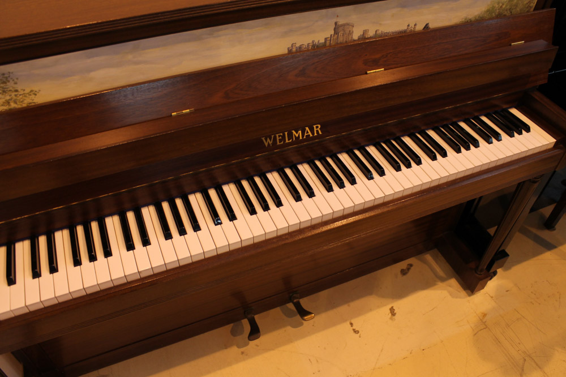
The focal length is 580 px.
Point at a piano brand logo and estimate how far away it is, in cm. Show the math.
Location: (292, 136)
Edges: (263, 142), (320, 129)
Size in the image = √((320 - 263)² + (142 - 129)²) = 58 px
Real size ≈ 12.8 cm
Distance = focal length × real size / size in the image = 580 × 12.8 / 58 = 128.0 cm
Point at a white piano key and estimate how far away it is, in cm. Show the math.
Location: (62, 269)
Edges: (58, 230), (62, 301)
Size in the image = √((62 - 58)² + (301 - 230)²) = 71 px
Real size ≈ 14.1 cm
Distance = focal length × real size / size in the image = 580 × 14.1 / 71 = 115.2 cm
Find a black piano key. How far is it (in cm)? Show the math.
Location: (10, 264)
Edges: (10, 242), (11, 285)
Size in the image = √((11 - 10)² + (285 - 242)²) = 43 px
Real size ≈ 8.4 cm
Distance = focal length × real size / size in the image = 580 × 8.4 / 43 = 113.3 cm
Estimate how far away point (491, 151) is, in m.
1.400
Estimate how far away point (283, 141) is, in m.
1.281
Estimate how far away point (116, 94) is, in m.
1.163
